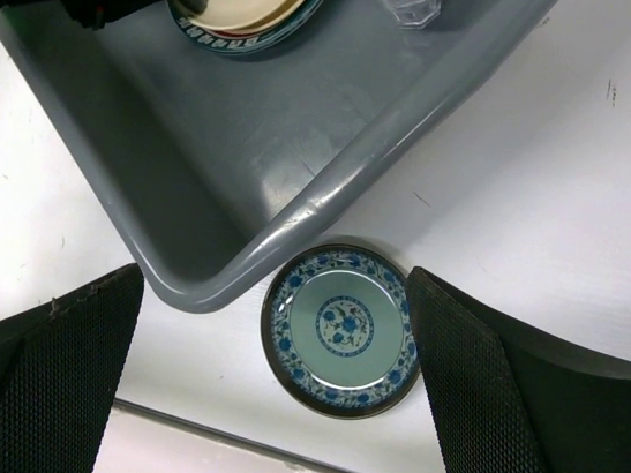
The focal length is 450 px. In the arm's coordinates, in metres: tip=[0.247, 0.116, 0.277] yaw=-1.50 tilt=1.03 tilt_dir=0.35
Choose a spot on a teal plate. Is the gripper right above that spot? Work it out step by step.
Teal plate: pixel (345, 330)
Where the gripper would land: (415, 267)
Gap right in the image: about -0.061 m
Gap up in the image: about -0.057 m
Image right, in the arm's axes = (cos(yaw), sin(yaw)) = (cos(-1.50), sin(-1.50)) = (0.071, -0.997)
Image up, in the arm's axes = (-sin(yaw), cos(yaw)) = (0.997, 0.071)
Move = gap right * image right + gap up * image up = -0.061 * (0.071, -0.997) + (-0.057) * (0.997, 0.071) = (-0.061, 0.057) m
Target = tip + move = (0.247, 0.116) + (-0.061, 0.057) = (0.186, 0.173) m
Distance to move = sqrt((-0.061)^2 + 0.057^2) = 0.083 m
Lined up (within 0.02 m)? 0.083 >= 0.02, so no
